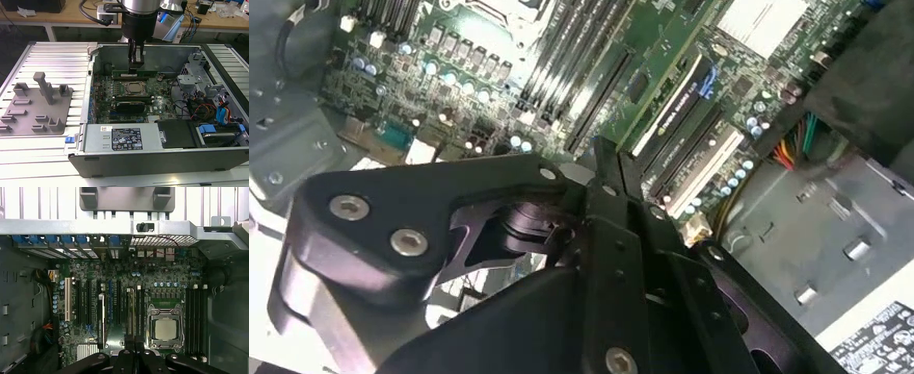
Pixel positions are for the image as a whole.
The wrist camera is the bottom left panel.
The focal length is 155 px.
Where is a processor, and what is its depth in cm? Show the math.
Pixel: (165, 328)
Edge pixels: (165, 318), (165, 341)
Apparent span = 341 - 318 = 23 px
True span ~ 4.8 cm
Distance from the camera = focal length * true span / apparent span = 155 * 4.8 / 23 = 32.3 cm
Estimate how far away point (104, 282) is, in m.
0.255
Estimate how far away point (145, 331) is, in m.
0.319
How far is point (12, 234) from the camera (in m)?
0.165
